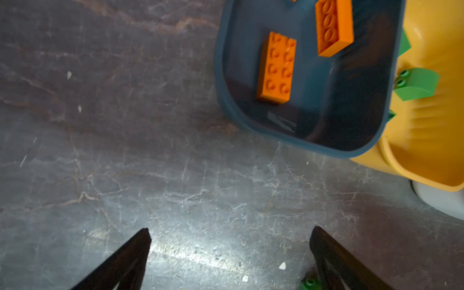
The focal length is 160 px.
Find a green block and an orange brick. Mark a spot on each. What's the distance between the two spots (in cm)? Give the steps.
Green block: pixel (416, 83), depth ≈ 22.7 cm
Orange brick: pixel (334, 11), depth ≈ 18.8 cm
Offset across the image ≈ 15.3 cm
Depth offset = 22.7 − 18.8 = 3.9 cm
Straight-line distance = √(offset across the image² + depth offset²) = √(15.3² + 3.9²) = 15.8 cm
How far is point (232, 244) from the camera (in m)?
0.18
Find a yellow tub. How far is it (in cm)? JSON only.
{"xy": [418, 150], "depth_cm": 23.7}
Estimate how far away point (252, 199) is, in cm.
18.9
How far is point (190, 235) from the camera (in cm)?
17.0
